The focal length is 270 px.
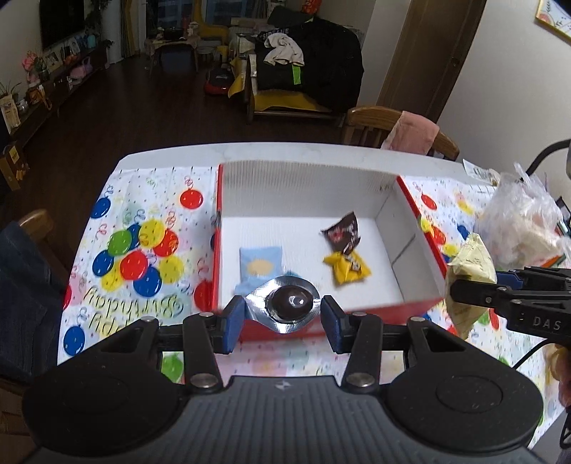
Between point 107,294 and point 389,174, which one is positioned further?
point 389,174

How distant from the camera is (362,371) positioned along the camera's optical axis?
0.064m

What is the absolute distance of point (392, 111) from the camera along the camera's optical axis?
78.1 centimetres

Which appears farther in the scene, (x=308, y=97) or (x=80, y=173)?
(x=308, y=97)

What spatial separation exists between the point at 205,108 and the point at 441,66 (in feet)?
7.329

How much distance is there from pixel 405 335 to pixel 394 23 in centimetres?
232.5

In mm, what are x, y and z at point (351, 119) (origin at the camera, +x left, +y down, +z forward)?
(-220, -380, 777)

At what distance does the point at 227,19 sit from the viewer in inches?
127.70

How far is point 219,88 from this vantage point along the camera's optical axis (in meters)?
2.177

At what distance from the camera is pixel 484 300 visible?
15.4cm

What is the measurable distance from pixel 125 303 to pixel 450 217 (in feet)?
2.122

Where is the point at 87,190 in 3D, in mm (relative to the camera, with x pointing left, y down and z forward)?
(1243, -299, 1346)

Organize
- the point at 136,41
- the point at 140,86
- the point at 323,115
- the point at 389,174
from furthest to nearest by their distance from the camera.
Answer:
the point at 136,41
the point at 140,86
the point at 323,115
the point at 389,174

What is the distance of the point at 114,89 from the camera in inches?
90.26

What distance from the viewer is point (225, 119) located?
6.469 feet

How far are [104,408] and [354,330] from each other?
93 millimetres

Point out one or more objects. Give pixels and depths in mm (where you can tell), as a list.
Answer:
- long low dark media shelf (60,84)
- dark wooden floor (150,118): 1909 mm

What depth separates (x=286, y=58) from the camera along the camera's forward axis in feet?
4.947
